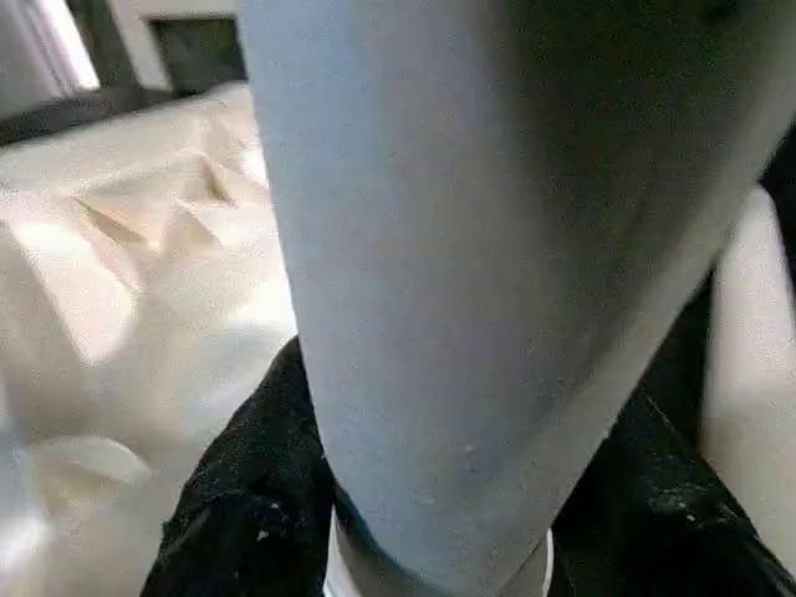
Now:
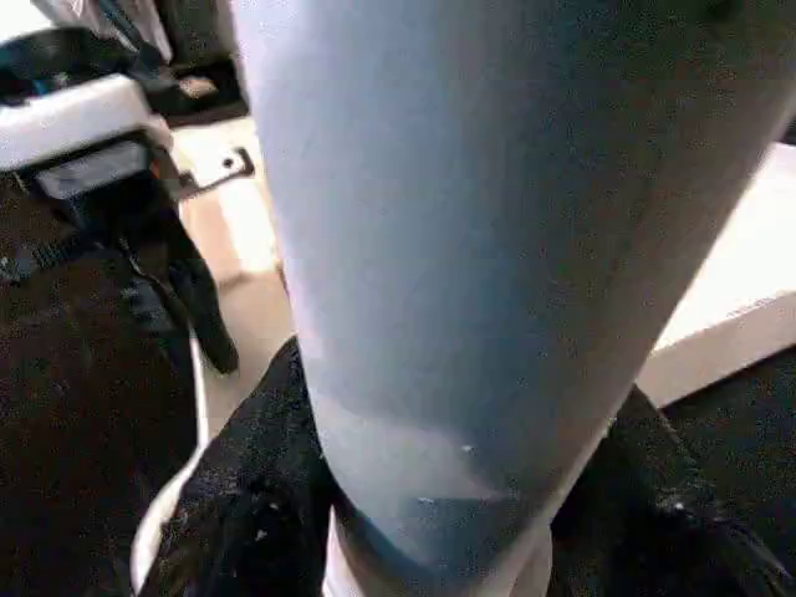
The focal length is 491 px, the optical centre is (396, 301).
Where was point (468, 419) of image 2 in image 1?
moved
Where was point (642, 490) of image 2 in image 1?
on the gripper
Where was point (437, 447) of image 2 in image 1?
moved
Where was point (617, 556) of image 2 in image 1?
on the gripper
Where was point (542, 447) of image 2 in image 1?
on the gripper
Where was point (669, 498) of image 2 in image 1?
on the gripper
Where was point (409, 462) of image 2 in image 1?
moved
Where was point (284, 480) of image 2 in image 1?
on the gripper
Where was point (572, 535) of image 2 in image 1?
on the gripper
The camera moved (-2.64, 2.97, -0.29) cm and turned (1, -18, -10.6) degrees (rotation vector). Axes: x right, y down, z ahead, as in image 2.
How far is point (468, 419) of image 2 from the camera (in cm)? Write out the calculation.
In image 1: it moved, so can't triangulate
Estimated depth ≈ 5.8 cm
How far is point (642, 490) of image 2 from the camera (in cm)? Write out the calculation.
In image 1: it moves with the camera, so can't triangulate
Estimated depth ≈ 6.7 cm
